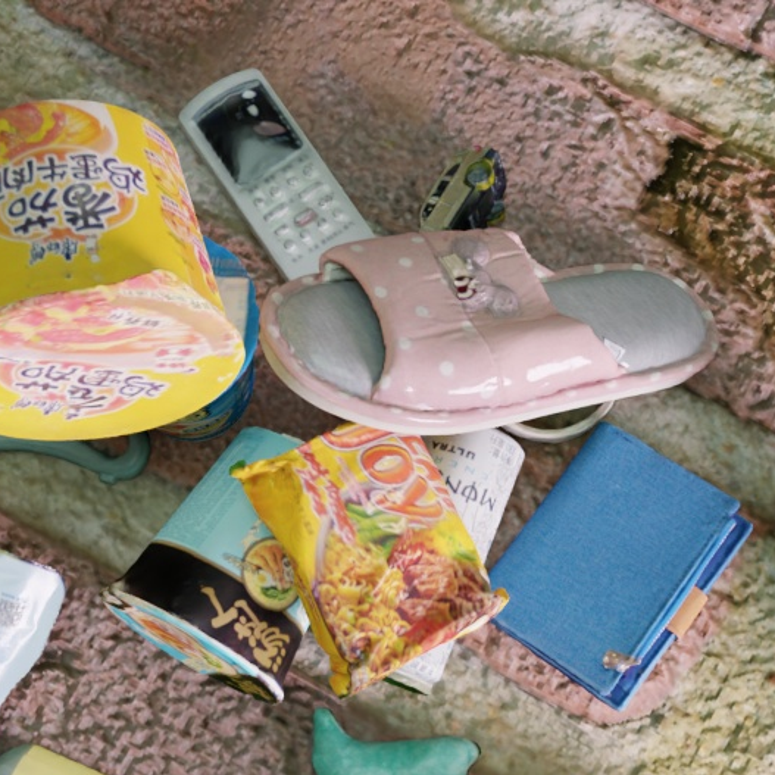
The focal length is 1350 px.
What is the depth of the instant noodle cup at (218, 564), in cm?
71.4
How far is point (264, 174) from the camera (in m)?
0.778
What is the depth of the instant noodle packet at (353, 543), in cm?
66.9
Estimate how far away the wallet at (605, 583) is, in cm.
74.5
